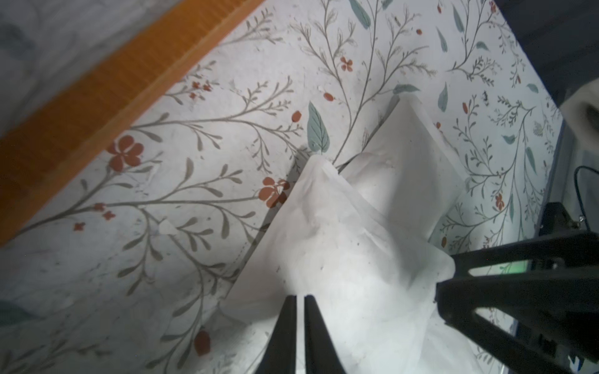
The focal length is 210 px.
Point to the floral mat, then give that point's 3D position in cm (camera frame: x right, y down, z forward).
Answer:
(181, 259), at (-5.8, 3.4, 10.4)

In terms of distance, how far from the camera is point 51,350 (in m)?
0.083

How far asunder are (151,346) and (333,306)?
90 millimetres

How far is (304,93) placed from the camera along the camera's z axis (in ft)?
0.468

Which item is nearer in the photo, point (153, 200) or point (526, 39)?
point (153, 200)

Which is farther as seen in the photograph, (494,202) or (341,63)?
(494,202)

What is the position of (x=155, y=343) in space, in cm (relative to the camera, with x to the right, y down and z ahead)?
(-6.6, 6.7, 9.6)

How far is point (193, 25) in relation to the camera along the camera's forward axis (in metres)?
0.097

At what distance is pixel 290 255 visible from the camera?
11.8cm

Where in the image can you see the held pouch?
(340, 252)

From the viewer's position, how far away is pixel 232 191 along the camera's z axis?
11.7 cm

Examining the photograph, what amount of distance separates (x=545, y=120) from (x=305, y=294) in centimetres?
38.8

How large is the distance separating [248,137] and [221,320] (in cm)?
9.3

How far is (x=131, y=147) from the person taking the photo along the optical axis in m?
0.101

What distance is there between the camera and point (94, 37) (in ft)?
0.328

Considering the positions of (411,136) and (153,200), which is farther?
(411,136)

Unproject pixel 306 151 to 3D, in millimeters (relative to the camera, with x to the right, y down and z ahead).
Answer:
(5, -21, 138)

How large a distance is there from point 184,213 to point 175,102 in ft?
0.182

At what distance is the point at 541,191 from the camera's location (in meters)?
0.251
